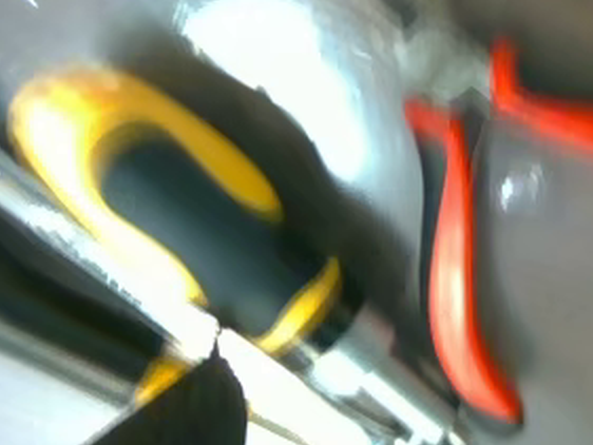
So how far away from us is the surface at (524, 9) in this picture?
approximately 5.4 inches
So how far away from us is the surface at (195, 317) in this picture?
approximately 6.6 inches
So how far away from us is the yellow-and-black screwdriver @ (176, 195) in this picture?
approximately 5.6 inches
So how far away from us is the surface at (237, 344) in this picture?
approximately 6.3 inches
So how far away from us is the surface at (399, 254) in this picture?
approximately 6.4 inches
